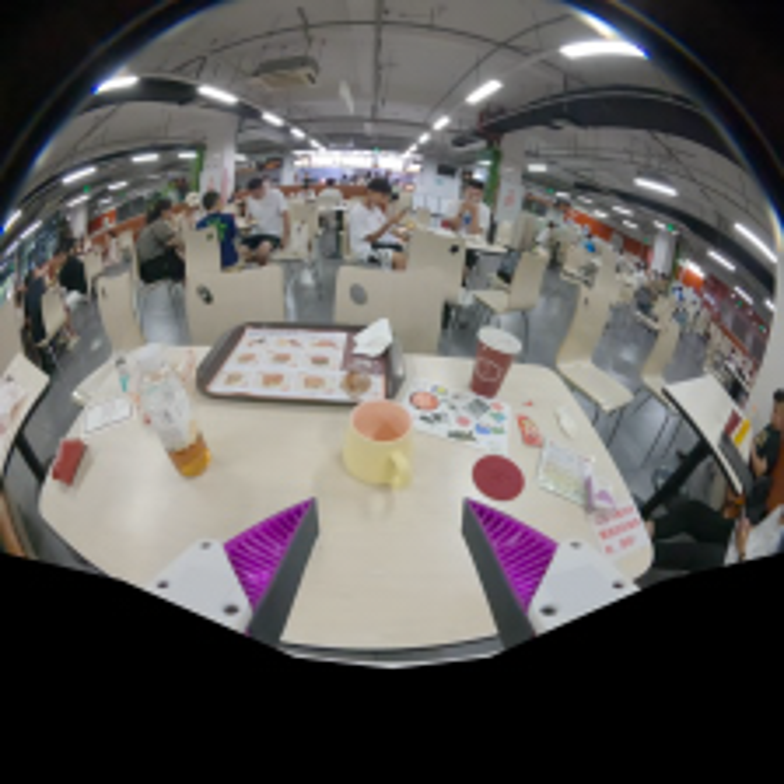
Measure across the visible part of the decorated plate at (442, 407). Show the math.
Physical size ≈ 19.3 cm
Opposite edges: (406, 400), (504, 428)
Size in pixels = √((504 - 406)² + (428 - 400)²) = 102 px
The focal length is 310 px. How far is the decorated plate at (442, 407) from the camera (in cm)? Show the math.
Distance from the camera = focal length · physical size / size in pixels = 310 · 19.3 / 102 = 58.7 cm
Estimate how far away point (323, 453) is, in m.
0.457
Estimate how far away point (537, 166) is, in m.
5.401
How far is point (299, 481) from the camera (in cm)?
41.1
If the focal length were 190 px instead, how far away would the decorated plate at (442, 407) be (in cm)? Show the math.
Distance from the camera = focal length · physical size / size in pixels = 190 · 19.3 / 102 = 36.0 cm
